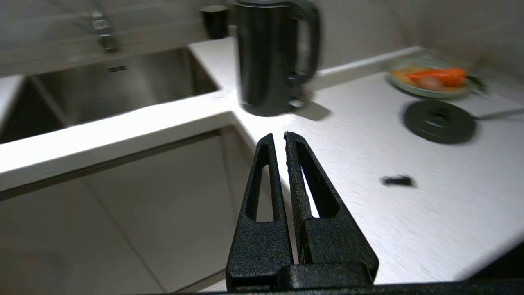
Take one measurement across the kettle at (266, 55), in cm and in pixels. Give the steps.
Real size ≈ 16.0 cm
Endpoints: (238, 59), (319, 50)
Size in pixels = sqrt((319 - 238)^2 + (59 - 50)^2) = 81 px
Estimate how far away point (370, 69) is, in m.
0.715
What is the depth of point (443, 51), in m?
0.677
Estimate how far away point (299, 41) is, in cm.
50.7
